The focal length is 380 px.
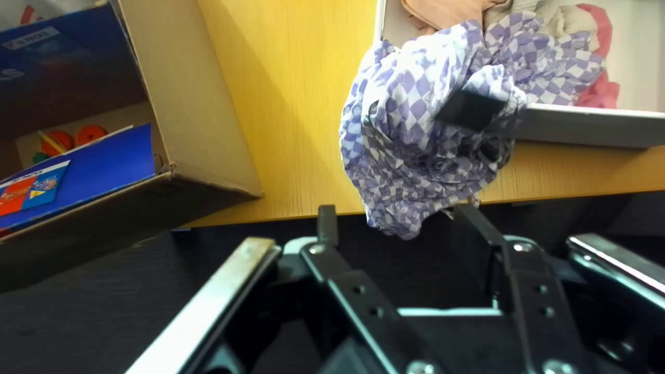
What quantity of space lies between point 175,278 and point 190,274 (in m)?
0.056

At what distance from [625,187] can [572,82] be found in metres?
0.165

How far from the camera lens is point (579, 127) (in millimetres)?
400

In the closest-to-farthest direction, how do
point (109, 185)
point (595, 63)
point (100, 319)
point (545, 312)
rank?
point (545, 312), point (109, 185), point (595, 63), point (100, 319)

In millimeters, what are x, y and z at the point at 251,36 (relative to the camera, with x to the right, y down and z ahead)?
(-122, -228, 575)

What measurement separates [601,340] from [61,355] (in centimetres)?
165.9

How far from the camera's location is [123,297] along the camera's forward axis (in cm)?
132.7

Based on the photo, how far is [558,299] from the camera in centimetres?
9.2

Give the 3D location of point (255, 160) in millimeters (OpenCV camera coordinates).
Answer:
(-110, -39, 549)

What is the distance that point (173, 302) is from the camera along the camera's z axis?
4.311ft

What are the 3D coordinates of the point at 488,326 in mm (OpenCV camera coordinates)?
(37, 33, 91)

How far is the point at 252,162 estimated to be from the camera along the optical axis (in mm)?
547

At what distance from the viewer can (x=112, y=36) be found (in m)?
0.345

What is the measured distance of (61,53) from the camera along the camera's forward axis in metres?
0.351

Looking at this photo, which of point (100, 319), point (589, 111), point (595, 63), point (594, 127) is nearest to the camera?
point (589, 111)

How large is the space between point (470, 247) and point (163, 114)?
0.240 metres

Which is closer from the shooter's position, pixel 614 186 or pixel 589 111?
pixel 589 111

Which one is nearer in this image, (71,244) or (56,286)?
(71,244)

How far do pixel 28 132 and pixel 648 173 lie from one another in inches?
32.14

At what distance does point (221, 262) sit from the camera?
52.18 inches

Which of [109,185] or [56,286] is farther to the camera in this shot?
[56,286]

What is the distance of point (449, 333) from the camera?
8.9 centimetres

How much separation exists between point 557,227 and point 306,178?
0.993 meters
